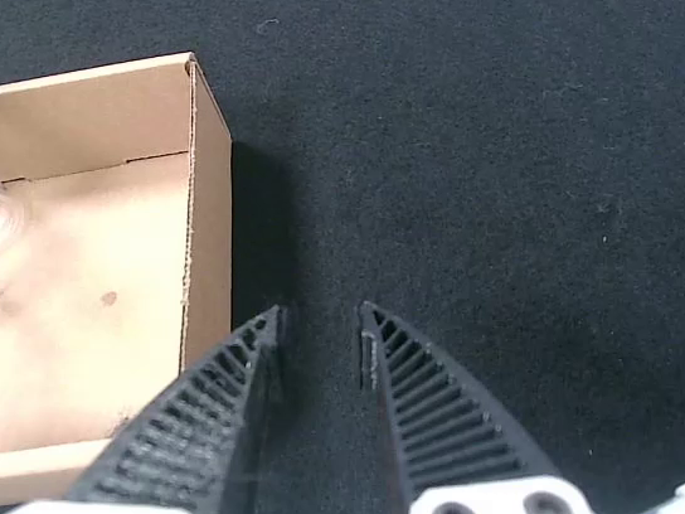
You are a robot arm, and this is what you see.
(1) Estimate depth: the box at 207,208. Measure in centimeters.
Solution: 25 cm from the camera.
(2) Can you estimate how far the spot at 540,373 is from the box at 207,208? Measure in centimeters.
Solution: Roughly 15 cm in a straight line.
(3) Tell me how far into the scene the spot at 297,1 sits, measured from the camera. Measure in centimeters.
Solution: Approximately 36 cm.
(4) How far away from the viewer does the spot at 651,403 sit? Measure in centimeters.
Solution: Depth: 22 cm.
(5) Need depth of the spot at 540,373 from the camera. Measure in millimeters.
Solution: About 228 mm.
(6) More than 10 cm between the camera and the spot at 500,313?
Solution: yes
